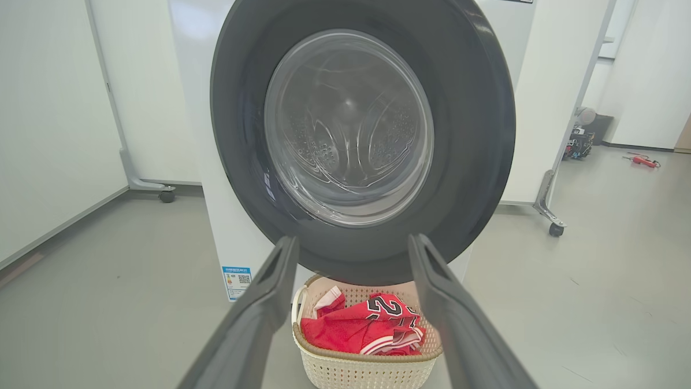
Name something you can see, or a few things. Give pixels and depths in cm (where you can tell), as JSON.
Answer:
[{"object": "cream basket", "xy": [359, 374], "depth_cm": 50.3}, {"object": "wheeled white partition", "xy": [550, 221]}, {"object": "white wall", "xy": [37, 135]}, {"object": "red clothes", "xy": [348, 332], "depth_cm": 55.9}]

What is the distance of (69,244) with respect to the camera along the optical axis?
0.82m

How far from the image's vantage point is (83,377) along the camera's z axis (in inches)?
18.64

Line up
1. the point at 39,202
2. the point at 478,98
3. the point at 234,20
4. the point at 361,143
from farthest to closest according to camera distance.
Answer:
the point at 39,202, the point at 361,143, the point at 234,20, the point at 478,98

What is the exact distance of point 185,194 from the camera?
1197 millimetres

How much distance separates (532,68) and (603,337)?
38.62 inches

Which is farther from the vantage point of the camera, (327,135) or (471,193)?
(327,135)

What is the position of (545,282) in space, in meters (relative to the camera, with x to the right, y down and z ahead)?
(0.726, 0.319, 0.978)

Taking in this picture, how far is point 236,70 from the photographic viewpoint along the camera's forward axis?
49.2 cm

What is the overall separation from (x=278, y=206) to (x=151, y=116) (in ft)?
2.73

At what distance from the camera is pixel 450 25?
346mm

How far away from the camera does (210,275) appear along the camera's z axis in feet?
2.53

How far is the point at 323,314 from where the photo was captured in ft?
1.94

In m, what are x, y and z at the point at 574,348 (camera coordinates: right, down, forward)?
(0.638, 0.426, 0.725)

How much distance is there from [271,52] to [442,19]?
278mm

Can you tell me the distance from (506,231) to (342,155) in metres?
1.02

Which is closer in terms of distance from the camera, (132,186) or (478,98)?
(478,98)

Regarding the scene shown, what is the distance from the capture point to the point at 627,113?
2757mm
